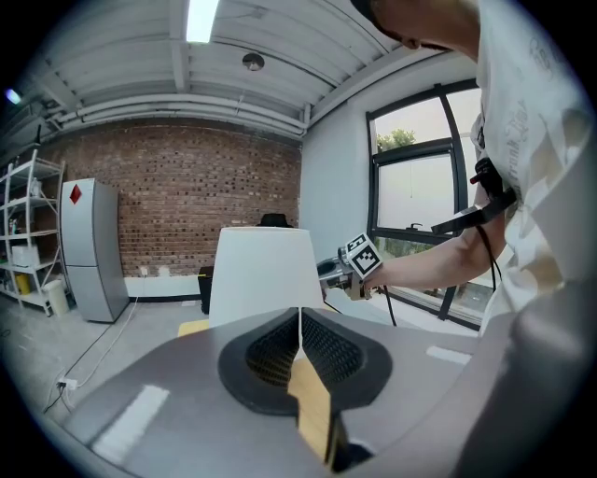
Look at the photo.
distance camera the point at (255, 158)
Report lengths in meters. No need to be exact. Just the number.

1.8

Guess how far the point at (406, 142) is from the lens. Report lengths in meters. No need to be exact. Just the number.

1.0

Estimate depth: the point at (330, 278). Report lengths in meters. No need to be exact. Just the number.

0.3

